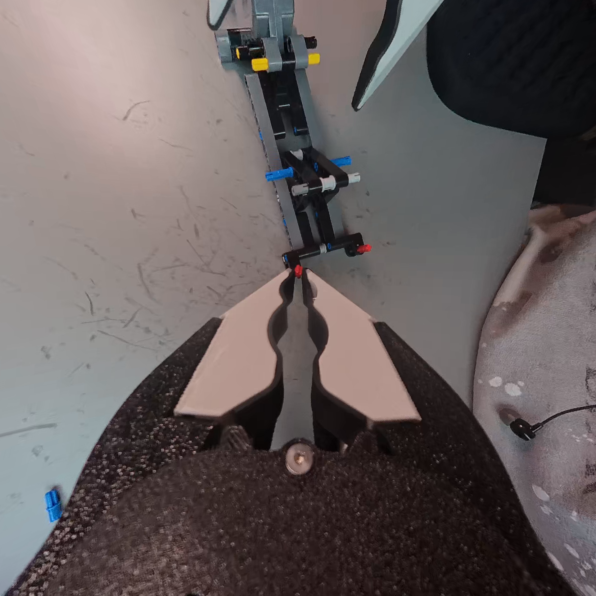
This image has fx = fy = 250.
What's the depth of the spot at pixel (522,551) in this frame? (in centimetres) Around 4 centimetres.
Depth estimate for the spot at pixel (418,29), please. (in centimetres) Roughly 13 centimetres from the viewpoint.
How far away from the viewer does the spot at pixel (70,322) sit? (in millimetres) Depth: 150 millimetres.
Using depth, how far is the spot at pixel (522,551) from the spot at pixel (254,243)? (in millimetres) They're about 170 millimetres apart.
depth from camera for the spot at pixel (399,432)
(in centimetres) Around 6 centimetres.
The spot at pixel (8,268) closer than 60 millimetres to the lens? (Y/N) N.
